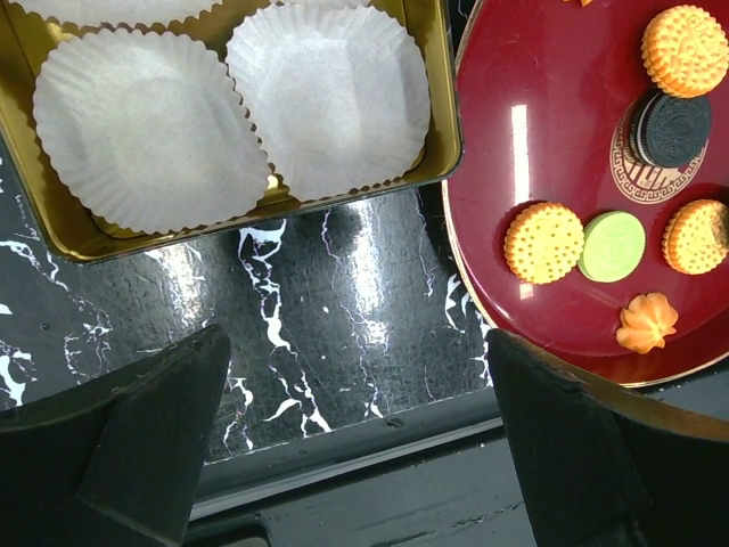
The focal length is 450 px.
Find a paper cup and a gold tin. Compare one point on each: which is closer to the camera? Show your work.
Paper cup: at (145, 131), depth ≈ 20.1 cm
Gold tin: at (76, 234), depth ≈ 18.0 cm
Compare the depths: 18.0 < 20.1
Closer to the camera: gold tin
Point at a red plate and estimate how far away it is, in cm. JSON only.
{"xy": [553, 76], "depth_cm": 24.0}
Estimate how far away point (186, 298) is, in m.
0.23
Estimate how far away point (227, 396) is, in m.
0.26
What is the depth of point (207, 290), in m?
0.24
